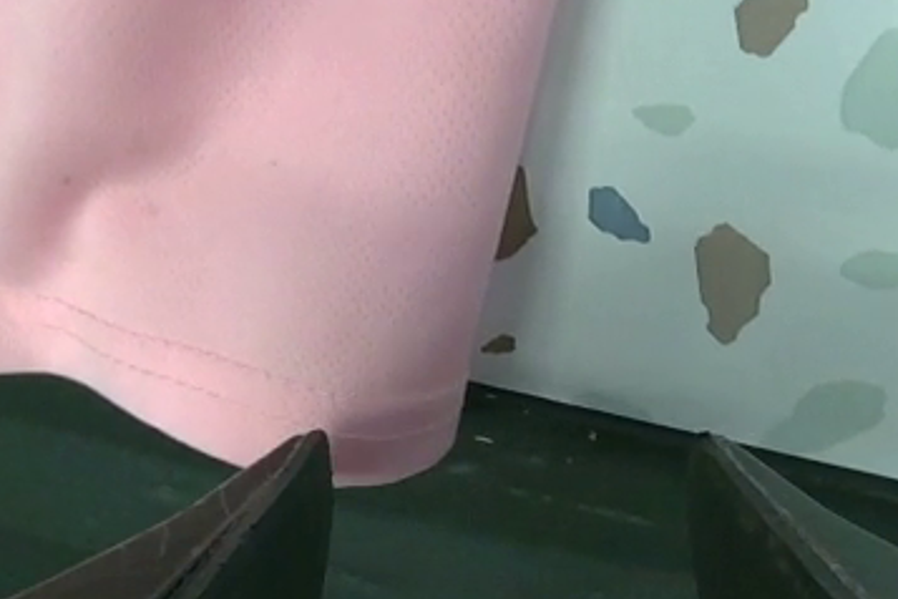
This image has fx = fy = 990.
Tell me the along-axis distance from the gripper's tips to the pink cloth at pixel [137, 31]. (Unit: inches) Approx. 2 in
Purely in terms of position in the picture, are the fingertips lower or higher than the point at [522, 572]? Higher
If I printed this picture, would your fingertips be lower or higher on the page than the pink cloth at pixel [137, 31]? Lower
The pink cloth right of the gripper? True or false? False
